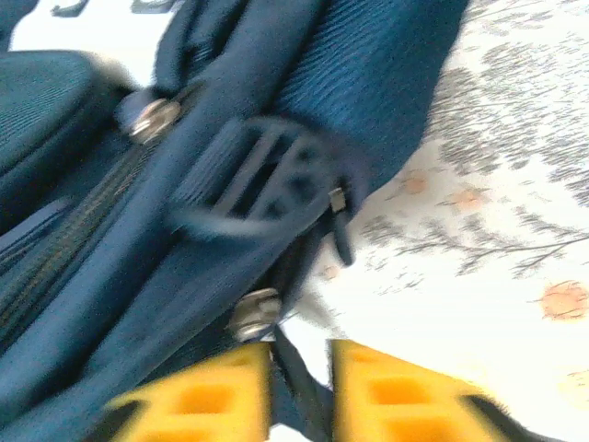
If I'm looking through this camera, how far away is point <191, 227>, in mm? ~84 millimeters
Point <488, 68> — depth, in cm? ~21.0 centimeters
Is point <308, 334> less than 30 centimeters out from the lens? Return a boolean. true
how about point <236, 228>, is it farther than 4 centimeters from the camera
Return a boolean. true
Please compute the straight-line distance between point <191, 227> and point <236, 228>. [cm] ~1.1 centimeters
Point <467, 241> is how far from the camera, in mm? ~190 millimeters
